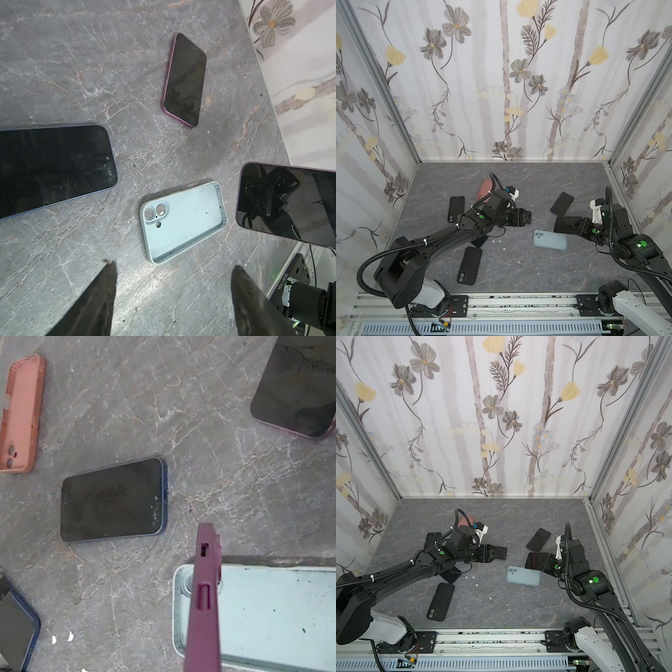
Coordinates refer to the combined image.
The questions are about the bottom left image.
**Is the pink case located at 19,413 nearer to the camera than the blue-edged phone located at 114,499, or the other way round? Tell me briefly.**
Looks like the blue-edged phone.

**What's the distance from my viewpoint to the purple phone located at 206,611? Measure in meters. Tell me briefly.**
0.092 m from the camera.

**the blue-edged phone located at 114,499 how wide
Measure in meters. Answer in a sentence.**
My estimate is 0.070 m.

